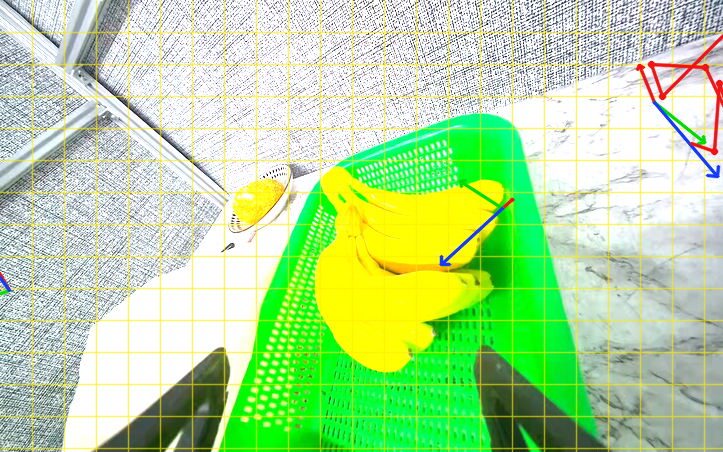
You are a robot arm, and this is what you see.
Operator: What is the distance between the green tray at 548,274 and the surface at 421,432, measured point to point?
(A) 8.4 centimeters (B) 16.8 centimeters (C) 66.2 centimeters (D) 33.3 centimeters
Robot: (B) 16.8 centimeters
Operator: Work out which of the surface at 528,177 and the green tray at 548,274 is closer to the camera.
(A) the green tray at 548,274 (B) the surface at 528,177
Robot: (A) the green tray at 548,274
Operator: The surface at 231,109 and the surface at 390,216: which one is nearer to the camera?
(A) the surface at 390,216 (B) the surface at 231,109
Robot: (A) the surface at 390,216
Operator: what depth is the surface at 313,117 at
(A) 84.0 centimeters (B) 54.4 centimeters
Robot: (B) 54.4 centimeters
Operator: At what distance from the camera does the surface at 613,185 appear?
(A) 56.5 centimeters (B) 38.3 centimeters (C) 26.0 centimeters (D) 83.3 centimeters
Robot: (C) 26.0 centimeters
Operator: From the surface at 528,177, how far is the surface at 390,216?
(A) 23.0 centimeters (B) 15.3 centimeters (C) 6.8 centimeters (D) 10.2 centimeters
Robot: (B) 15.3 centimeters
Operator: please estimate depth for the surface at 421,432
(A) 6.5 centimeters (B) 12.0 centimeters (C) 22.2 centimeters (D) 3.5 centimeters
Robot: (C) 22.2 centimeters
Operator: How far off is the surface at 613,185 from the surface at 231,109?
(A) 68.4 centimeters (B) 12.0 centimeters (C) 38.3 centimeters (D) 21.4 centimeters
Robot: (A) 68.4 centimeters
